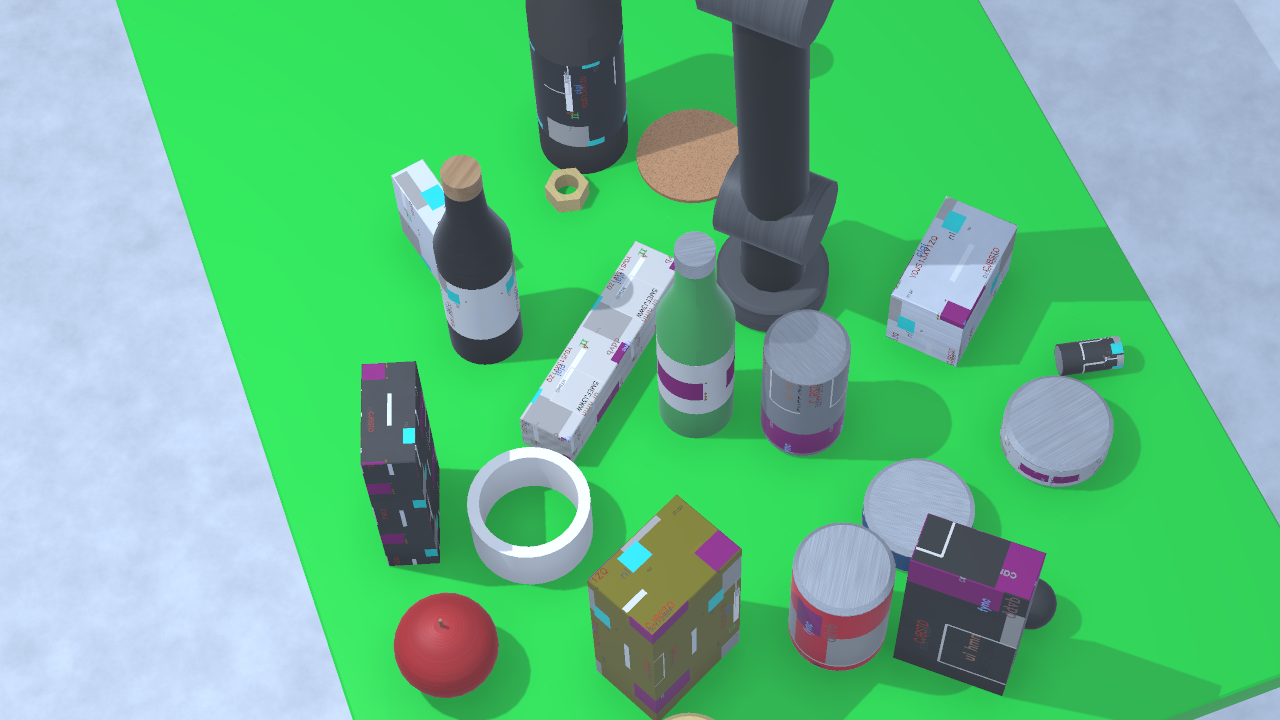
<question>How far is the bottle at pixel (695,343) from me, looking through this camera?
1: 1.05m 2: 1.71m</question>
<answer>2</answer>
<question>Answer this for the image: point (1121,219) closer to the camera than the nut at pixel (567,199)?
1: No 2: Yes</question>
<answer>1</answer>
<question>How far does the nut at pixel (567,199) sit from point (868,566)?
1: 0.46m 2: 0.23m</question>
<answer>1</answer>
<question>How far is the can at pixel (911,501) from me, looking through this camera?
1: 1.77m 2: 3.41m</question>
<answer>1</answer>
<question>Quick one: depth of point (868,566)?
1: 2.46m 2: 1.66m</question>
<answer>2</answer>
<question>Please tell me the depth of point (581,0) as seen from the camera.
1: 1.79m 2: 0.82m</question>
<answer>1</answer>
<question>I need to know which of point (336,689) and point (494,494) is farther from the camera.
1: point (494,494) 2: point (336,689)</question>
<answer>2</answer>
